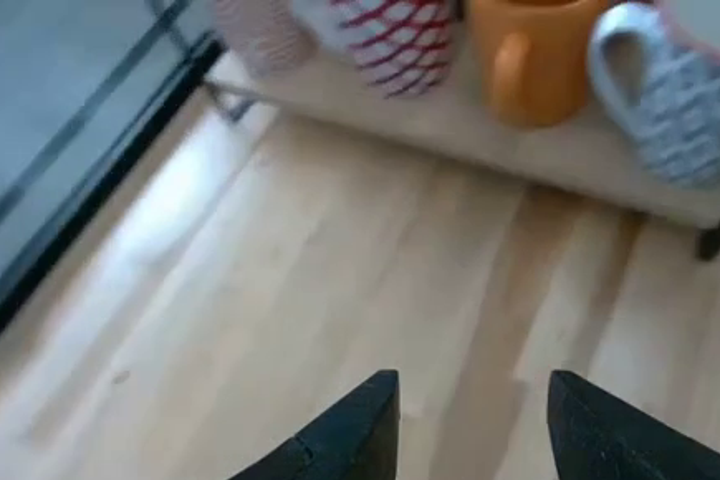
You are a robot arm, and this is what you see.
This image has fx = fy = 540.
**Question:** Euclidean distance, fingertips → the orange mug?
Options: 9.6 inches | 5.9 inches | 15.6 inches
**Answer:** 9.6 inches

